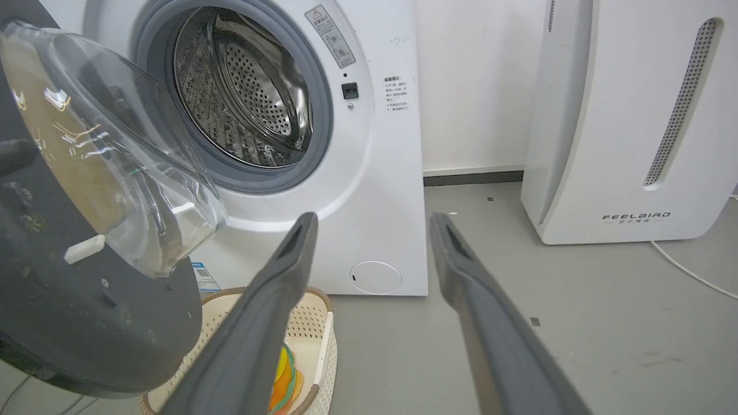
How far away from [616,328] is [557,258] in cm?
19.6

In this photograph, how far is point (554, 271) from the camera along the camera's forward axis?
66.2 centimetres

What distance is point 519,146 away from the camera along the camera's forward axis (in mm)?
909

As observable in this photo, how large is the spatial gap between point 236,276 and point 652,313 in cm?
89.8

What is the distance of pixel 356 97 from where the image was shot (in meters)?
0.417

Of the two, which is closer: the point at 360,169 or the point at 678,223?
the point at 360,169

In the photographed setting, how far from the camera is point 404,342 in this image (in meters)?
0.584

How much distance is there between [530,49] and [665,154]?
425mm

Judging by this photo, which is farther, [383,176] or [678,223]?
[678,223]

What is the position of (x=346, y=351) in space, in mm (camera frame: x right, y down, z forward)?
(-43, 306, 587)

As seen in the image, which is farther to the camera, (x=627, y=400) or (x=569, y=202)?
(x=569, y=202)

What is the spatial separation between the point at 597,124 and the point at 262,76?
80.4cm

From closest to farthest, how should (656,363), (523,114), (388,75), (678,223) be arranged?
(388,75) → (656,363) → (678,223) → (523,114)

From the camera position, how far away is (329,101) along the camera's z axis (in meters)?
0.431

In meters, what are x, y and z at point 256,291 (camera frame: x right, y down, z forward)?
(-0.030, 0.024, 0.076)

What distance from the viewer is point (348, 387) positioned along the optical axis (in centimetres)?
52.8

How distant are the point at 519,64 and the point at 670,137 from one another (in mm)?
412

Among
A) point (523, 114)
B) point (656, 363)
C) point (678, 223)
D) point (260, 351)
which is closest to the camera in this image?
point (260, 351)

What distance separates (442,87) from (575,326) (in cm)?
69.2

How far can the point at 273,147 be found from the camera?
0.851m

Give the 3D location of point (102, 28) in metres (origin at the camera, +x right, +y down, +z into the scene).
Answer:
(-0.407, -0.272, 0.412)

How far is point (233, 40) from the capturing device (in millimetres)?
750

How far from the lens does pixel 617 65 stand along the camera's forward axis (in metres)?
0.453
